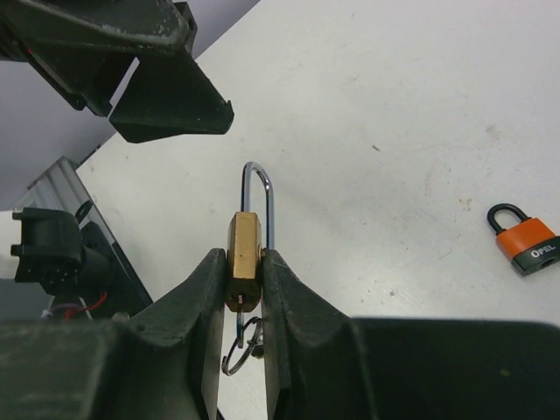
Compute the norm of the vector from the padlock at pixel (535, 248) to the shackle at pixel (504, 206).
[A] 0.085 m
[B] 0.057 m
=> B
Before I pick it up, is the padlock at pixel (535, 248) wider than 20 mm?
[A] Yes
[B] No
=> A
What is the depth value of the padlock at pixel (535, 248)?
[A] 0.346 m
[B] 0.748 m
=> A
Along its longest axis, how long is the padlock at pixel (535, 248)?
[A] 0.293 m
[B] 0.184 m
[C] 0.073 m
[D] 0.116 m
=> C
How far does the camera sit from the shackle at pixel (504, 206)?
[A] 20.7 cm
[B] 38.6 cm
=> B
